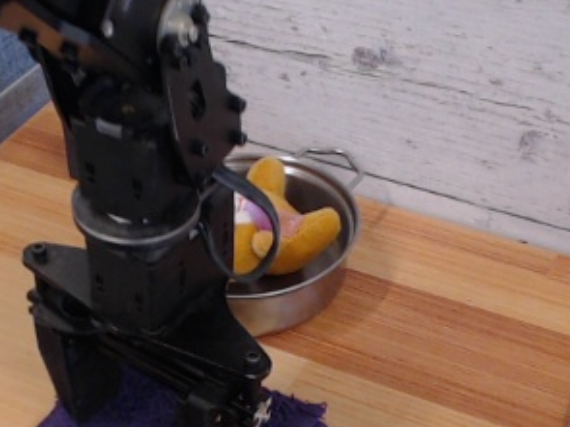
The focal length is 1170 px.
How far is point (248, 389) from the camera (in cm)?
38.7
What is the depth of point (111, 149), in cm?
34.0
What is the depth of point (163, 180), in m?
0.35
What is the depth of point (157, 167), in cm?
34.1
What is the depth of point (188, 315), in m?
0.39
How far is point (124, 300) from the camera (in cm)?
38.1
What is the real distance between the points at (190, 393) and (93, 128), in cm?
9.6
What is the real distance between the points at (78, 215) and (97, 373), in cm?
9.6
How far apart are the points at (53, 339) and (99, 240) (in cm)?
7.2
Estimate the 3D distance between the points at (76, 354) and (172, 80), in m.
0.14
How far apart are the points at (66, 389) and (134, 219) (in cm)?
10.0
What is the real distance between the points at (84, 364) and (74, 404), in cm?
1.8
